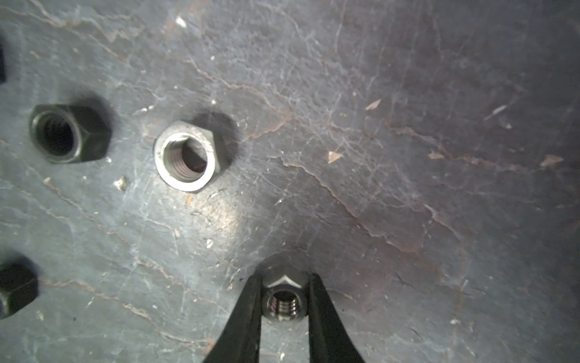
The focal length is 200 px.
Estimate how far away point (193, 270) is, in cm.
9.8
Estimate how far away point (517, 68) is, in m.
0.08
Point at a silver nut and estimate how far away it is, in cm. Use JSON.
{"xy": [190, 155], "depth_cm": 8.8}
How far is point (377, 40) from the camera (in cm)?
7.6
